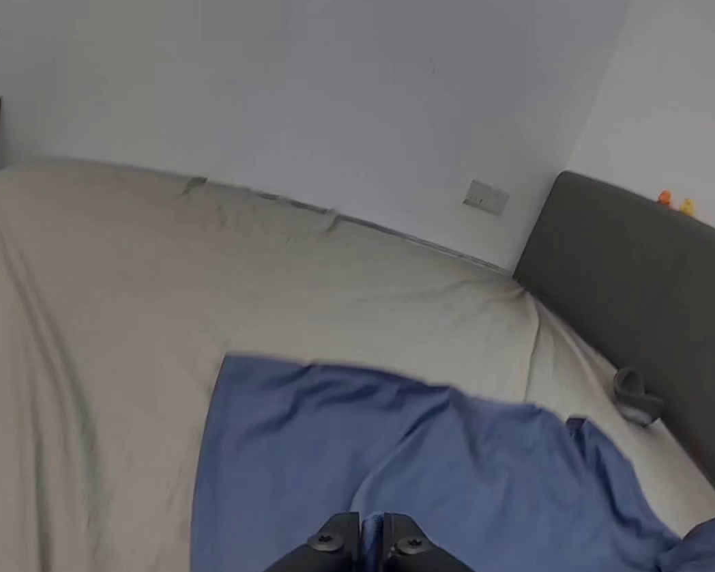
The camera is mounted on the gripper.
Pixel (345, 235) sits one hundred twenty-two centimetres from the camera.
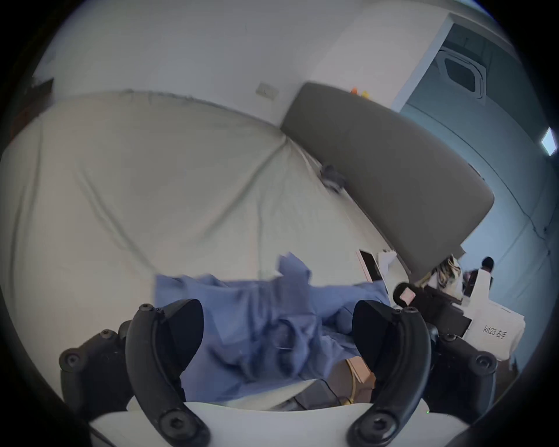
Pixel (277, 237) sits thirty-four centimetres from the camera.
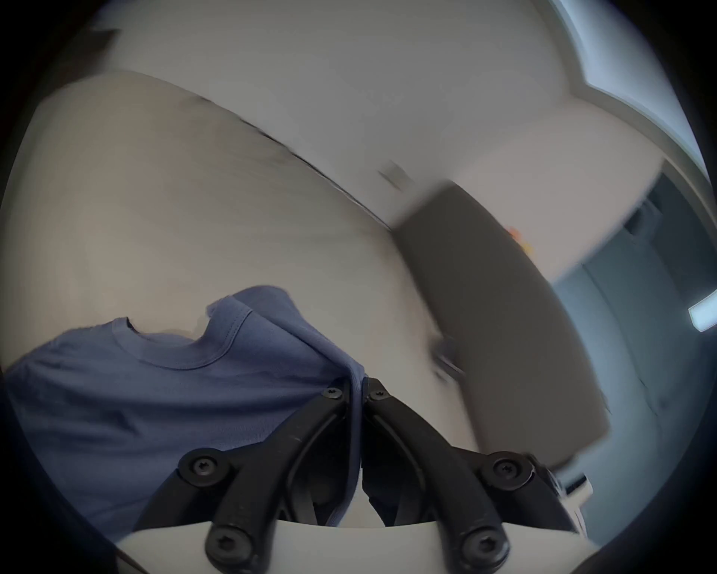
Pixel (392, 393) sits forty-four centimetres from the camera.
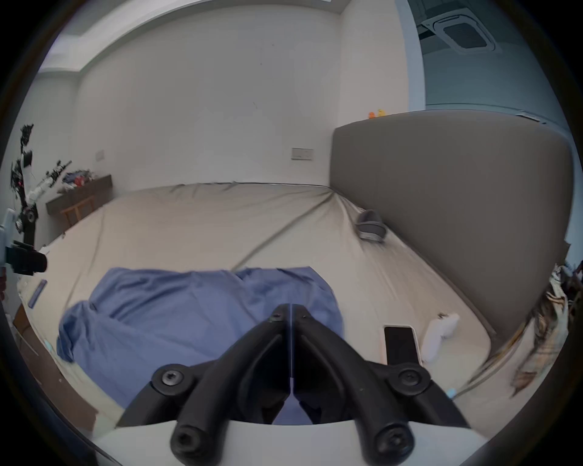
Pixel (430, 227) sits forty-four centimetres from the camera.
